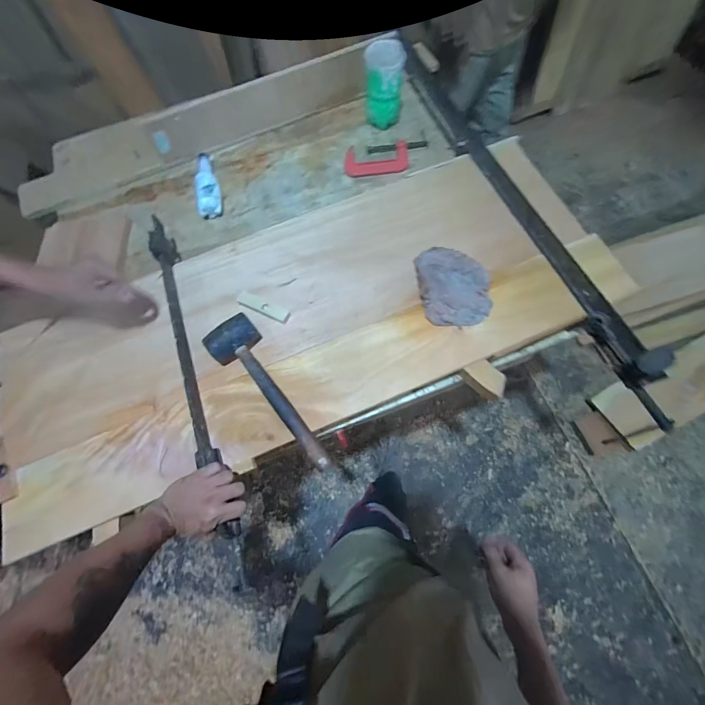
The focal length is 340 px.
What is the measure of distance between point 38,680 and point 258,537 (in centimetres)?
117.8

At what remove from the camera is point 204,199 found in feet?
2.70

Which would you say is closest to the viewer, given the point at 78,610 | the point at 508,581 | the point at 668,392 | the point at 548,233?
the point at 78,610

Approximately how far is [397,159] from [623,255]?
118.0cm

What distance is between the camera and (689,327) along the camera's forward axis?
134.6cm

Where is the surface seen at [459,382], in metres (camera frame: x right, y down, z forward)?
(0.219, 0.061, 0.695)

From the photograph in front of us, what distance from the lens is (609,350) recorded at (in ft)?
2.10

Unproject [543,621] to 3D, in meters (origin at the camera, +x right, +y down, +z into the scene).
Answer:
(0.679, 0.957, 1.205)

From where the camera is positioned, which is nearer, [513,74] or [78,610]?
[78,610]

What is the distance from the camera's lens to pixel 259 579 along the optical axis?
1.25 metres

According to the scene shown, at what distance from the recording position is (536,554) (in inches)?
48.95

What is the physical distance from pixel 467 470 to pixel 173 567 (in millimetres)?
1187

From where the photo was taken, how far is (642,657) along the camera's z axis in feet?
3.70

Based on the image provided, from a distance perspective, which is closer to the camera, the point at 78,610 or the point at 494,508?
the point at 78,610

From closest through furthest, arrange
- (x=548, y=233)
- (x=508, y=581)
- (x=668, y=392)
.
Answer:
1. (x=508, y=581)
2. (x=548, y=233)
3. (x=668, y=392)

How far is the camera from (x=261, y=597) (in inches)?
48.64

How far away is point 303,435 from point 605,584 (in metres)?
1.34

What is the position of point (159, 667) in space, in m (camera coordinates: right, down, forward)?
(-0.674, 1.100, 1.182)

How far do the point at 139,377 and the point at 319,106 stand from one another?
32.85 inches

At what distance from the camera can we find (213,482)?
548mm

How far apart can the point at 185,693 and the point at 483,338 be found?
1.52 metres

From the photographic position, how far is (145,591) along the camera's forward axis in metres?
1.26
